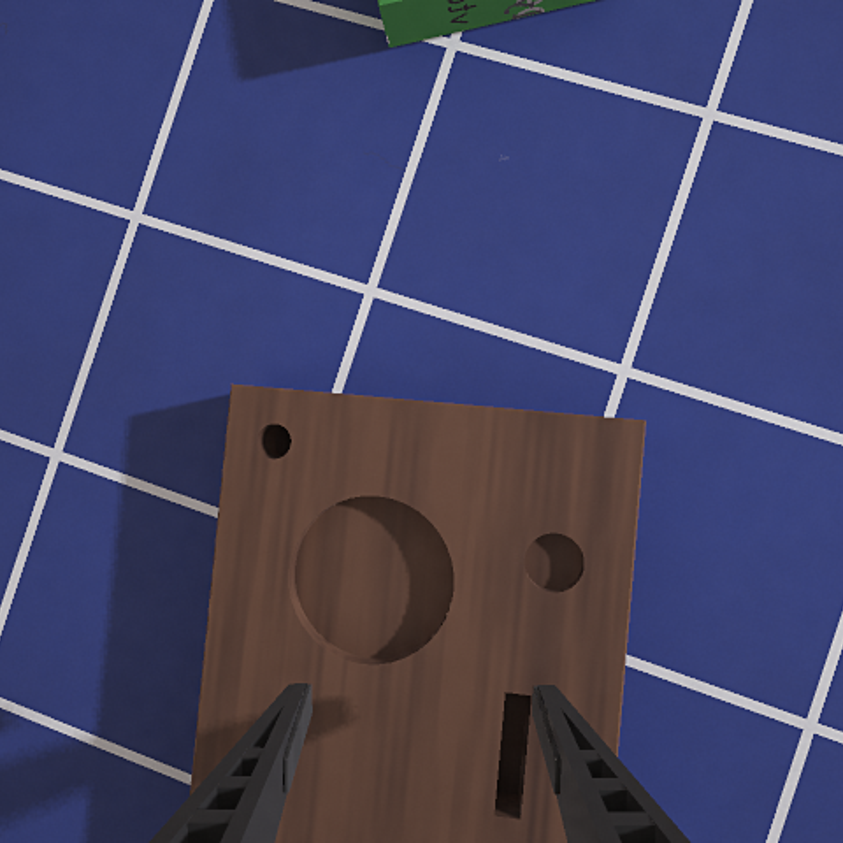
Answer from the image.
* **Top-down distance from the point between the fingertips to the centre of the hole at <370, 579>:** 2.1 cm
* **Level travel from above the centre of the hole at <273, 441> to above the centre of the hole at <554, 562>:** 6.3 cm
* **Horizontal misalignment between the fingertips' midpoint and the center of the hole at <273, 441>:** 5.6 cm
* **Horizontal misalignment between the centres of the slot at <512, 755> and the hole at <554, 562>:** 3.9 cm
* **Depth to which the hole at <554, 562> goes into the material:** 0.3 cm
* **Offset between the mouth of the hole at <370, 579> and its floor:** 0.5 cm
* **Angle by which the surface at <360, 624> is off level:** 0 deg
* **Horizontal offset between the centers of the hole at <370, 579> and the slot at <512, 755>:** 4.5 cm
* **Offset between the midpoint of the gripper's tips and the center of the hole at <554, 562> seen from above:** 3.2 cm
